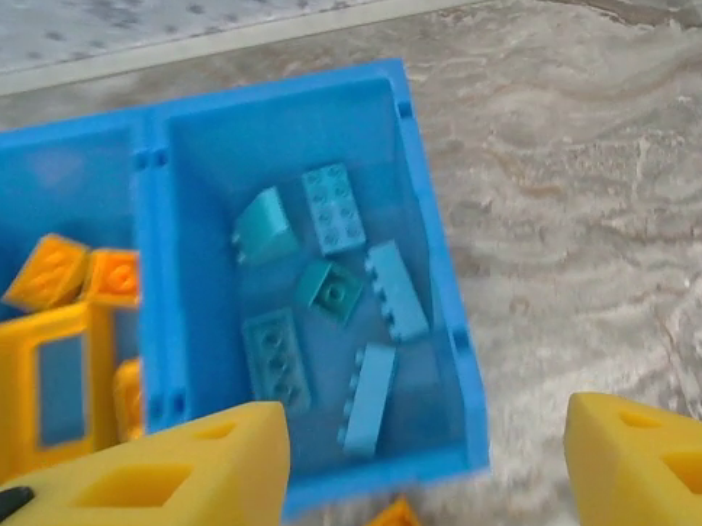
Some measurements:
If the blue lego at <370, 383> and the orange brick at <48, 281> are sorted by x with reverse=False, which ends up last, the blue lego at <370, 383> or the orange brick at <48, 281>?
the blue lego
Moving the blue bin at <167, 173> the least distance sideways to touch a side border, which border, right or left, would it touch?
left
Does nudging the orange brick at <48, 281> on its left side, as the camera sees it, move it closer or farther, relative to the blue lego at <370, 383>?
closer
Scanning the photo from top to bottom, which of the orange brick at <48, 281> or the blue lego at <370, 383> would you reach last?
the blue lego
